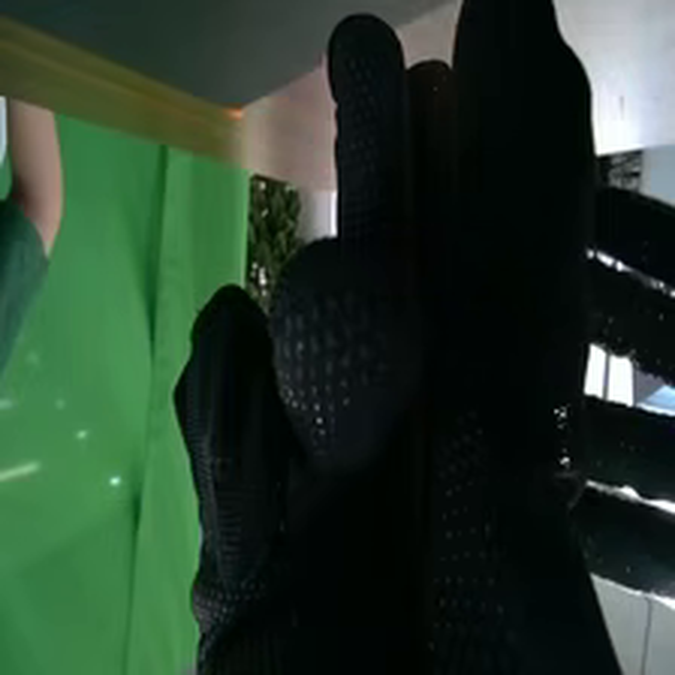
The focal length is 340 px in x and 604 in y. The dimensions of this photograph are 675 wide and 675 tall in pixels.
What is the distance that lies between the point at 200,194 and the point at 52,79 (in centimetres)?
108.1

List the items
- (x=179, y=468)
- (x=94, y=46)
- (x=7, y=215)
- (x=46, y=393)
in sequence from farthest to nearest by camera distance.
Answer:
(x=179, y=468) → (x=46, y=393) → (x=7, y=215) → (x=94, y=46)

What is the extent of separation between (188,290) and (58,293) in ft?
1.226

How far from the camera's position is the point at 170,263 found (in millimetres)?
1187

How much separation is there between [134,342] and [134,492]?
0.961 ft

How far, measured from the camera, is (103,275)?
3.454ft

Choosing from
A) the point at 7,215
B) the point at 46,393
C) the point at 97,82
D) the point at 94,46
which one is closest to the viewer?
the point at 94,46

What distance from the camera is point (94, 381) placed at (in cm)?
106.0

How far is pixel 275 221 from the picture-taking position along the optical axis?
9.430 feet

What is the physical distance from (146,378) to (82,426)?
19.0 cm

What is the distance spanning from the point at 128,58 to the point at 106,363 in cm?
104.7

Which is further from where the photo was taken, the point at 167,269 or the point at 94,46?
the point at 167,269

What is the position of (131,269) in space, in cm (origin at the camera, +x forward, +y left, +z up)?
(110.0, 68.2, 12.0)

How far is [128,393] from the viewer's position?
1122mm

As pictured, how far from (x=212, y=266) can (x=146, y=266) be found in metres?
0.250

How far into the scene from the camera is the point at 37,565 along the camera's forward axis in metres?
1.019

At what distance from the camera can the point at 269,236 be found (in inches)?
111.89

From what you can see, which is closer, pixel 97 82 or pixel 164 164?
pixel 97 82

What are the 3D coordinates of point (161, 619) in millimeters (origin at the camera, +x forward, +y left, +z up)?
(1206, 641, -571)

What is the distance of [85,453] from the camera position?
106.6 centimetres

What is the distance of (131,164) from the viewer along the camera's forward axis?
1074 millimetres

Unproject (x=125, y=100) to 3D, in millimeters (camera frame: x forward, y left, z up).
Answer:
(286, 183, 112)
